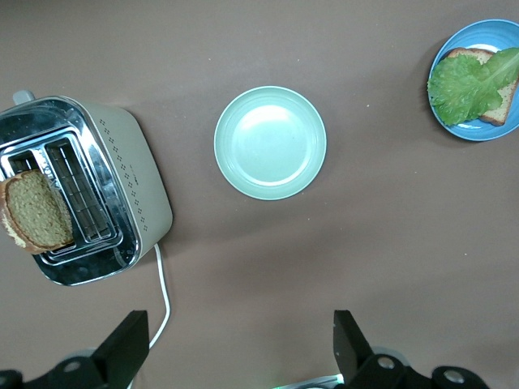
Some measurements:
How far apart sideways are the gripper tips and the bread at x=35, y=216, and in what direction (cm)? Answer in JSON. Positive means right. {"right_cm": -28.0}
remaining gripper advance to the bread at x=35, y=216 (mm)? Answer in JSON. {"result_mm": 236}
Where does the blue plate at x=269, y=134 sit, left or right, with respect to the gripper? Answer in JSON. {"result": "right"}
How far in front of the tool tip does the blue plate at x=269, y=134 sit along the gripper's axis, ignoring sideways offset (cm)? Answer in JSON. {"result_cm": 42.1}
